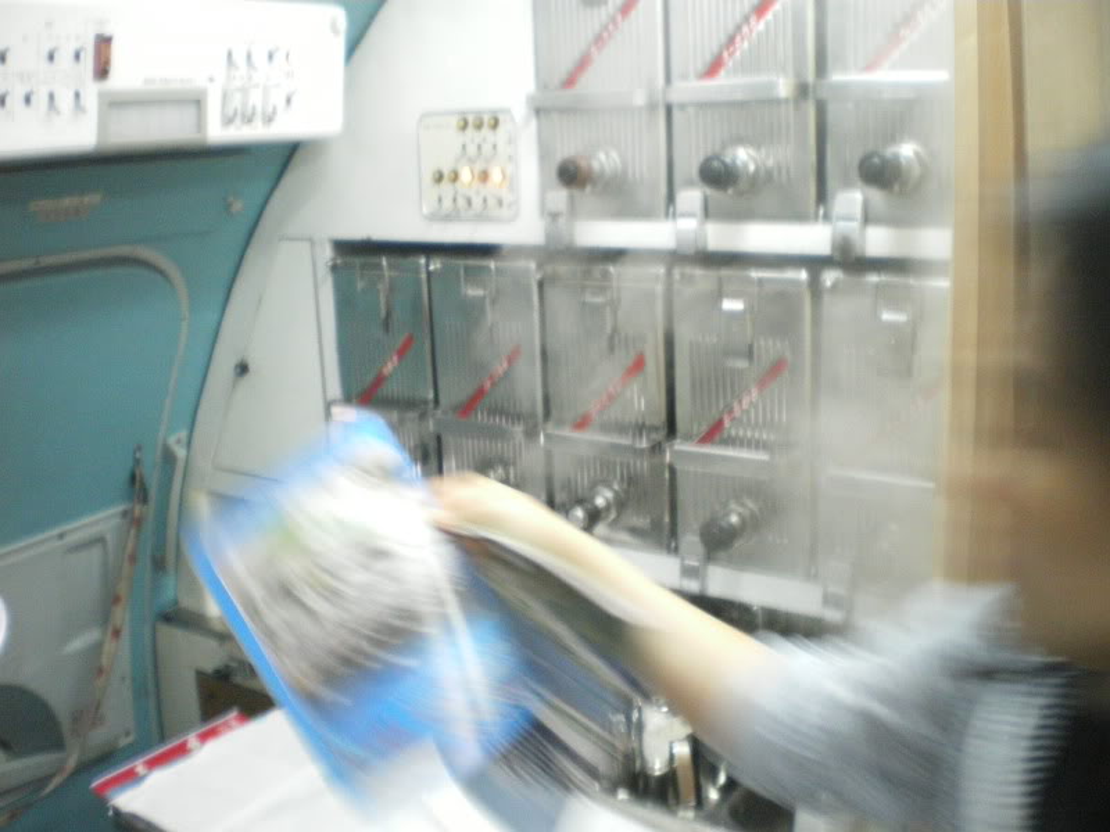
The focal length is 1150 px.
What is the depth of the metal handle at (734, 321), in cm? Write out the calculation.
Edges: (733, 284), (740, 369)
True size ≈ 10.3 cm
Size in the image = √((740 - 733)² + (369 - 284)²) = 85 px
Distance from the camera = focal length × true size / size in the image = 1150 × 10.3 / 85 = 139.4 cm
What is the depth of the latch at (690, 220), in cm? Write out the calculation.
Edges: (690, 187), (690, 253)
True size ≈ 8.0 cm
Size in the image = 253 - 187 = 66 px
Distance from the camera = focal length × true size / size in the image = 1150 × 8.0 / 66 = 139.4 cm
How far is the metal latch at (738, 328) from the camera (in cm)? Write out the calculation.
Edges: (731, 277), (739, 369)
True size ≈ 11.2 cm
Size in the image = √((739 - 731)² + (369 - 277)²) = 92 px
Distance from the camera = focal length × true size / size in the image = 1150 × 11.2 / 92 = 140.0 cm
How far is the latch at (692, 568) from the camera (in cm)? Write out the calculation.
Edges: (693, 537), (690, 592)
True size ≈ 7.2 cm
Size in the image = √((693 - 690)² + (592 - 537)²) = 55 px
Distance from the camera = focal length × true size / size in the image = 1150 × 7.2 / 55 = 150.5 cm
